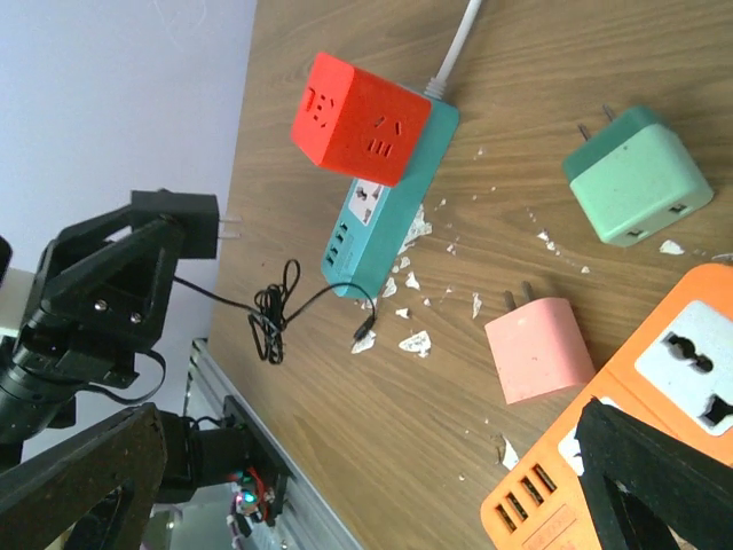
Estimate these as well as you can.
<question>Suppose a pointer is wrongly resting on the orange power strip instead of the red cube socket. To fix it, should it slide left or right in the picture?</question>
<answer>Left.</answer>
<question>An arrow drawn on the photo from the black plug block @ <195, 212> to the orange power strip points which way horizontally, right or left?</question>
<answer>Right.</answer>
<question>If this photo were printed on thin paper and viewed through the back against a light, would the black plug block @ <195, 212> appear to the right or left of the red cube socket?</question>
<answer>Right.</answer>
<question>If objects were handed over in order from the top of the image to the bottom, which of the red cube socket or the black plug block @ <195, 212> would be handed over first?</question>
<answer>The red cube socket.</answer>
